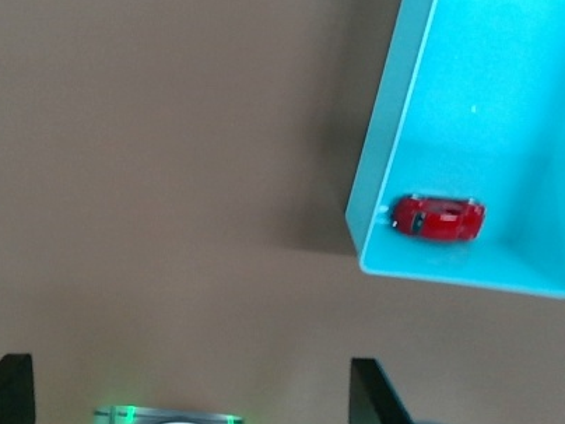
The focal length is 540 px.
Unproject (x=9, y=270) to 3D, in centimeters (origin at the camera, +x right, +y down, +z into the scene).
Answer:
(-31.1, 6.7, 59.3)

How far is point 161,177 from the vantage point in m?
0.574

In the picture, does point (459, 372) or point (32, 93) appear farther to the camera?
point (459, 372)

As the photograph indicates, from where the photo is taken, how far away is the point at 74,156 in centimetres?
54.9

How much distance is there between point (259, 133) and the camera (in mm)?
571

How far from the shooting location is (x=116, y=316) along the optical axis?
0.637 m

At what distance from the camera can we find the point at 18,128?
528 mm

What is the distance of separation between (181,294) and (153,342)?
2.98 inches

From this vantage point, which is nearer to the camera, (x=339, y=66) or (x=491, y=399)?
(x=339, y=66)

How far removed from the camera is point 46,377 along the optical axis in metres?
0.661

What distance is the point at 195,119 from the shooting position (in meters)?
0.553

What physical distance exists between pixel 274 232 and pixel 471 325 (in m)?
0.284

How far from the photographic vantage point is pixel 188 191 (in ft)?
1.920

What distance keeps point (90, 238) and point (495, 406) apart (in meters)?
0.573

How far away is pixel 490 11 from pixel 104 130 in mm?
408

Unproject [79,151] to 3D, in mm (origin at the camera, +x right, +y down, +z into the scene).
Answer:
(-214, -63, 548)

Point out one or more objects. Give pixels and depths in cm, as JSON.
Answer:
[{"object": "toy", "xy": [437, 217], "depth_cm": 59.4}]
